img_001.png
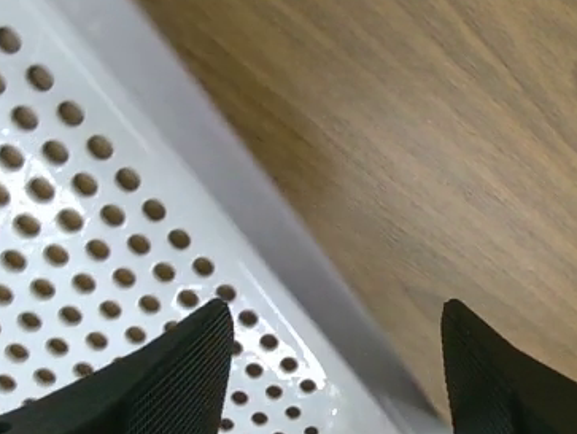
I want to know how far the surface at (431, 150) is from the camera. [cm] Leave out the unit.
20.4

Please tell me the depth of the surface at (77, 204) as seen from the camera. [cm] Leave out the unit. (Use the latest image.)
19.8

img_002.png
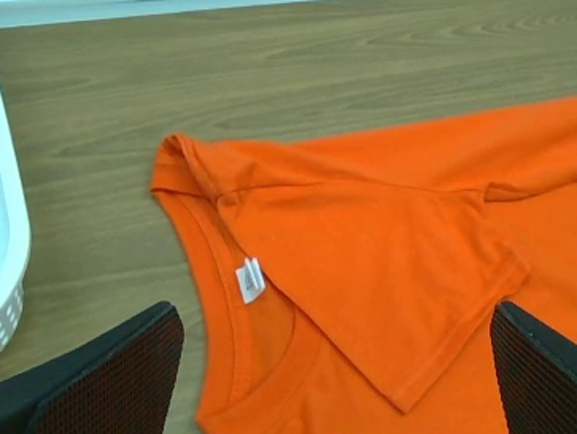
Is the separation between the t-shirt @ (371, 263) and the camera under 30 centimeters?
no

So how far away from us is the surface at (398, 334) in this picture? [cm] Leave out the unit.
41.6

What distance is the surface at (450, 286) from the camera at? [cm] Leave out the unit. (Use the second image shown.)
44.0

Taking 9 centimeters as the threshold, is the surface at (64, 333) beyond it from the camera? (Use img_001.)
yes

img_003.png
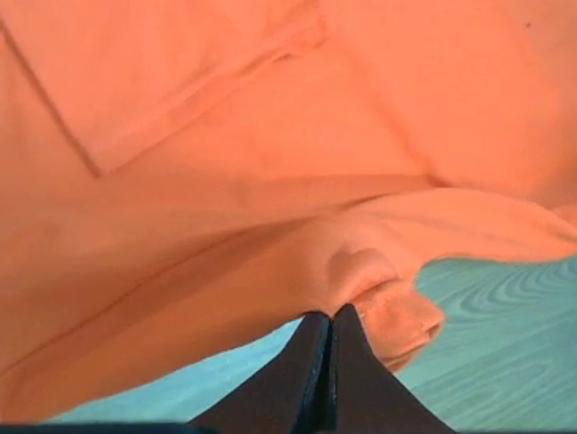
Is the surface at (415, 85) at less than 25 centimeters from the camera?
no

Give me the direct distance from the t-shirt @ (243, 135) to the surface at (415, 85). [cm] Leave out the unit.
13.2

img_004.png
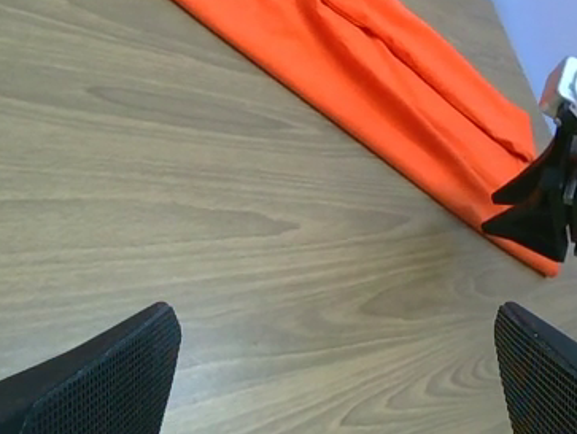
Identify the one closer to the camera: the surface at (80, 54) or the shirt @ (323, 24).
surface at (80, 54)

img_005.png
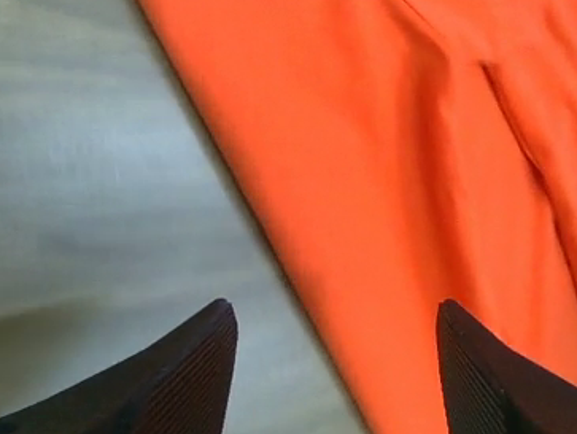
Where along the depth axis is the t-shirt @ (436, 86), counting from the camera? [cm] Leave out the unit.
23.3

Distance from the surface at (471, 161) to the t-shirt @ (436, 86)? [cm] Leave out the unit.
4.6

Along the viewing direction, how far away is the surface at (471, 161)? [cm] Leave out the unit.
26.4

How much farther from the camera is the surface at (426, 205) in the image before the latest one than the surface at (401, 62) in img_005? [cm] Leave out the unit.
31.4

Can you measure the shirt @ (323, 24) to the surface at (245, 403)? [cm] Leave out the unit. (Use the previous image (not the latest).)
31.9

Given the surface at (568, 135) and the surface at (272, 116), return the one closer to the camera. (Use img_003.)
surface at (272, 116)

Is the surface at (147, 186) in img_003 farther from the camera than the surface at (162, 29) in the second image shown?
no

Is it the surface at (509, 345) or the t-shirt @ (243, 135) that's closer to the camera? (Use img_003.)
t-shirt @ (243, 135)

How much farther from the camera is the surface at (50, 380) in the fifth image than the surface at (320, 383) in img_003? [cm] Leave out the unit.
6.8

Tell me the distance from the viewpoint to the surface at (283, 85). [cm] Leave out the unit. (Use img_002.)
54.7

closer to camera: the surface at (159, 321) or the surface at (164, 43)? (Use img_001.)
surface at (164, 43)

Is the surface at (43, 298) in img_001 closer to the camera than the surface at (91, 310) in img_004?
yes

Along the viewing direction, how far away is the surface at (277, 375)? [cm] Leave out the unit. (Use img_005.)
21.0

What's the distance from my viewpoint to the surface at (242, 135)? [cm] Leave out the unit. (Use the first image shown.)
19.7

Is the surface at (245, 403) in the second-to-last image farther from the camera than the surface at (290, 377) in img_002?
no

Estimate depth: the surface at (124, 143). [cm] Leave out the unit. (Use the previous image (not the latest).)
35.7

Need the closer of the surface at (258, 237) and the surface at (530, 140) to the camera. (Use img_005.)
surface at (258, 237)

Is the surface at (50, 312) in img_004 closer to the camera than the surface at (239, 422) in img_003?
no

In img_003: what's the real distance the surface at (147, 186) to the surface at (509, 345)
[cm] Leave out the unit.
31.1

